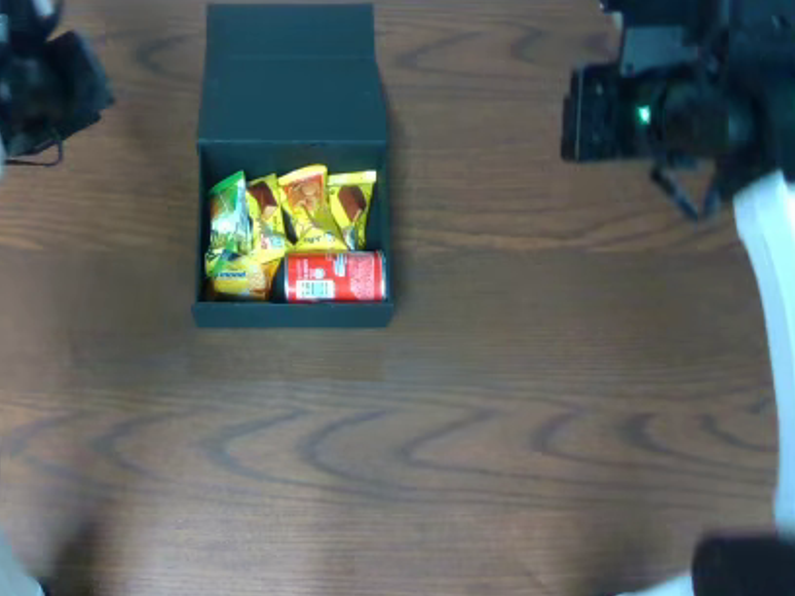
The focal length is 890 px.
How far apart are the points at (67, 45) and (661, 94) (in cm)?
45.2
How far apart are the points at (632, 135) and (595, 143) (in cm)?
2.6
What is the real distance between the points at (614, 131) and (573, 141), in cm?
2.8
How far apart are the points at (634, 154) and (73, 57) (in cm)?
43.9
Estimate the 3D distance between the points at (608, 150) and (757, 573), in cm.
29.7
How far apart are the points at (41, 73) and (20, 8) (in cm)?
5.5
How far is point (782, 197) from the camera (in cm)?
43.2
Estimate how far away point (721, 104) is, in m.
0.456
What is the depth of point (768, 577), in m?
0.424
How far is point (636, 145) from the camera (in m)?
0.594
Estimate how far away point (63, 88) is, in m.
0.706
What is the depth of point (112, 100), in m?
0.725
